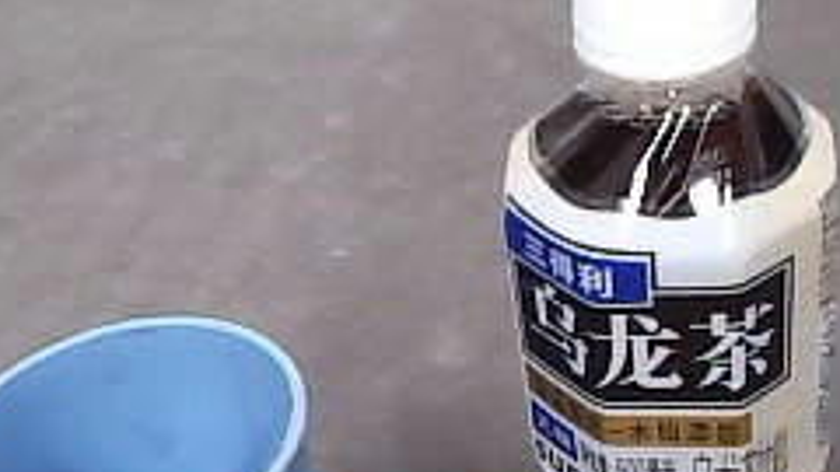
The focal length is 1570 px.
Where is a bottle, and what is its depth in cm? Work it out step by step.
Pixel: (670, 218)
Edges: (526, 368), (827, 368)
Span in the image = 827 - 526 = 301 px
Actual span ≈ 5.6 cm
Distance from the camera = focal length · actual span / span in the image = 1570 · 5.6 / 301 = 29.2 cm
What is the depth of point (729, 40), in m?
0.260
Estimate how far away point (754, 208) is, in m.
0.266
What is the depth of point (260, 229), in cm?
58.8
